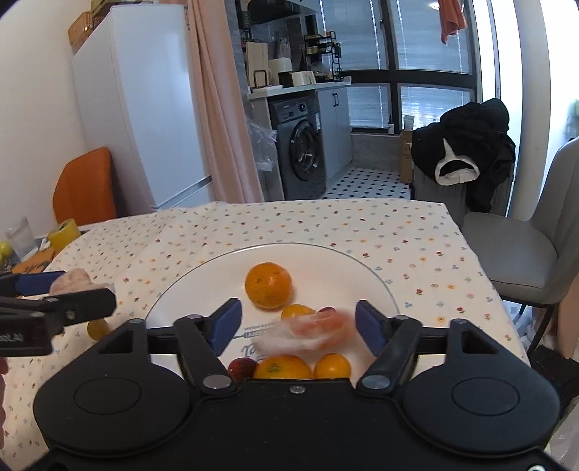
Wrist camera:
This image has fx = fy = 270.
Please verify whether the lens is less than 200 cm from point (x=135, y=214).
Yes.

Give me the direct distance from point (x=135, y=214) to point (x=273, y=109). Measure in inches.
It's about 37.8 in.

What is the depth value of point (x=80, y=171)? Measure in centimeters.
About 90.5 cm from the camera.

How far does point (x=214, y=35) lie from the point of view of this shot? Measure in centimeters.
Depth: 90.2 cm.

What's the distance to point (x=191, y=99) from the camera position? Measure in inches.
Roughly 38.5 in.

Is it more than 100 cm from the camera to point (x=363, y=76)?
Yes.

